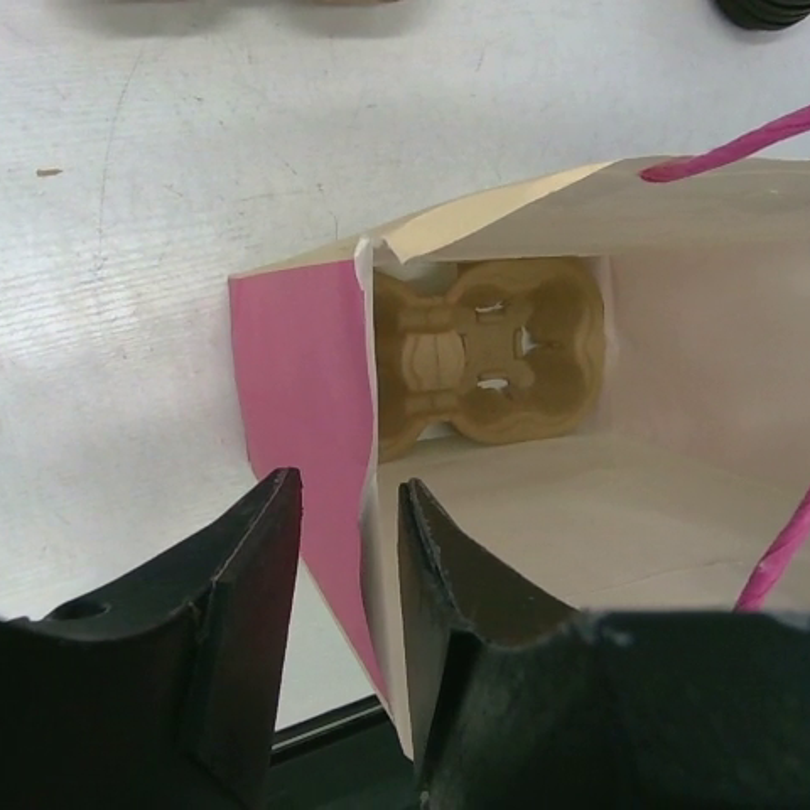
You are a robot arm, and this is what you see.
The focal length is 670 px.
Centering the tool tip on the bag @ [712, 321] calls for a sideways translation of 166 millimeters right.
